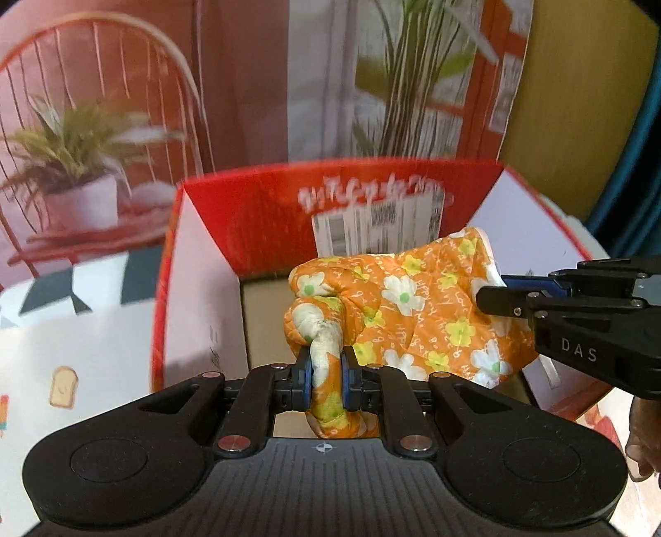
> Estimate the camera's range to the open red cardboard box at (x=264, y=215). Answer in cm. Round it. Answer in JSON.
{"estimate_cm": 24}
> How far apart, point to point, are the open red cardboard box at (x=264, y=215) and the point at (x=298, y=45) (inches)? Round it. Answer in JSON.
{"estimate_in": 10}
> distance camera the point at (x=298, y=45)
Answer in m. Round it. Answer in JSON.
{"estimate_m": 0.30}
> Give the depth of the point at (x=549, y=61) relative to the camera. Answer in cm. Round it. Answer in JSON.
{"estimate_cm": 33}
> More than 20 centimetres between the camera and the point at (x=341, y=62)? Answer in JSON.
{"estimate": true}
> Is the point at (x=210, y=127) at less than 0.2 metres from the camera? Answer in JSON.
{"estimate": false}
